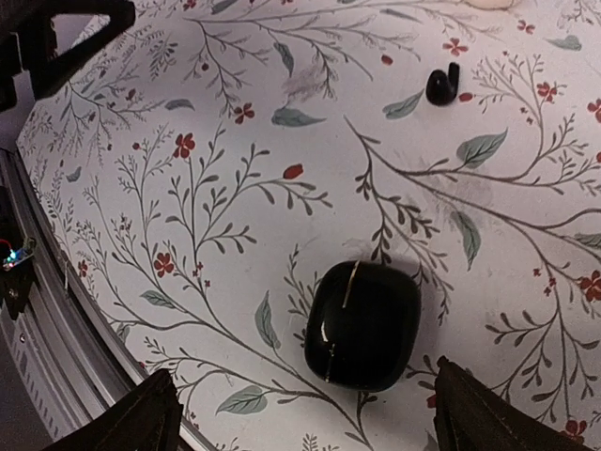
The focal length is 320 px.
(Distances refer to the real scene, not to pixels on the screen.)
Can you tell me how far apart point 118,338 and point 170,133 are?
145mm

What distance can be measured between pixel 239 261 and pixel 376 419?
10.4 centimetres

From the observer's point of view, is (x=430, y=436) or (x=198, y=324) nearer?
(x=430, y=436)

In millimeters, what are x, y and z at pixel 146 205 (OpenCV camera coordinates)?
(-104, -12, 196)

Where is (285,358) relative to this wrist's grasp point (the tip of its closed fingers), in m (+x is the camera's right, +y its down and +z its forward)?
(-0.009, 0.013, 0.053)

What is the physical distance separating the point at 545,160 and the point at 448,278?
7.8 cm

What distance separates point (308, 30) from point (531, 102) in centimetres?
14.3

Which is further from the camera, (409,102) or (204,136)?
(204,136)

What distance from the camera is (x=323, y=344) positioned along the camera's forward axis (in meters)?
0.119

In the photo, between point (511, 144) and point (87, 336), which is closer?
point (511, 144)

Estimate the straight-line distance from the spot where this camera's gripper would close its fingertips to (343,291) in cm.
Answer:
4.2

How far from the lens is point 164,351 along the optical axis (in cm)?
16.9

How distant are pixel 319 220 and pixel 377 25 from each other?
0.127 m

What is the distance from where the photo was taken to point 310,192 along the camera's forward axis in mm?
160

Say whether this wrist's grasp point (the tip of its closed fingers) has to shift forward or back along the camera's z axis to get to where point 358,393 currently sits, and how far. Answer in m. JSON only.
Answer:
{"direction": "forward", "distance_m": 0.038}

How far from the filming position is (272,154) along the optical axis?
172mm

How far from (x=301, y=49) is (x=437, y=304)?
0.166 metres

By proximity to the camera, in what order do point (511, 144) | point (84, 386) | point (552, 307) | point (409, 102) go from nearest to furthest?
point (552, 307) → point (511, 144) → point (409, 102) → point (84, 386)

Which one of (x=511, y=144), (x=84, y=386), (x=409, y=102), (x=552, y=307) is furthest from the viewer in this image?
(x=84, y=386)

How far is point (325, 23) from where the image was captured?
0.596 ft

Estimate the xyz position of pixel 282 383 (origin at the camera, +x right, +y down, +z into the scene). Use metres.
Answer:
(-0.010, 0.078, 0.144)

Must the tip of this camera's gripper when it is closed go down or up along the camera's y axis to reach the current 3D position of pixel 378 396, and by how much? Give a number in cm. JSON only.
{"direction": "down", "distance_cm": 2.6}

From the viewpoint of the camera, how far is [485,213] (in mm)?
130

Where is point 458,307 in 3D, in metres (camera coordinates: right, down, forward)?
(0.069, 0.037, 0.126)

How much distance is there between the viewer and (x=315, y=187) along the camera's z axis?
0.523 ft

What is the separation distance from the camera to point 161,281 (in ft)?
0.589

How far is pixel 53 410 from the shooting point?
0.197m
